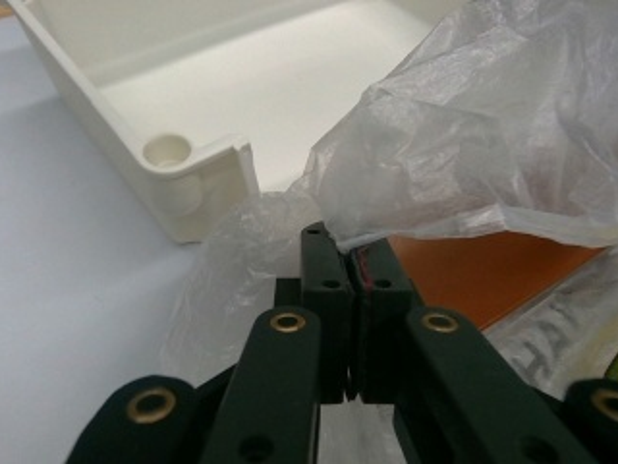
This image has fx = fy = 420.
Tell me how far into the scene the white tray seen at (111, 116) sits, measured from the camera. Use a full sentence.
The camera's distance to the white tray seen at (111, 116) comes out to 14.5 cm.
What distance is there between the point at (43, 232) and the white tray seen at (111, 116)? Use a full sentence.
The distance of the point at (43, 232) from the white tray seen at (111, 116) is about 9.6 cm.
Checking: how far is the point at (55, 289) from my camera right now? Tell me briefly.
The camera depth at the point at (55, 289) is 18.9 cm.
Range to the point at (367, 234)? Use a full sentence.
The camera sees the point at (367, 234) at a depth of 10.4 cm.
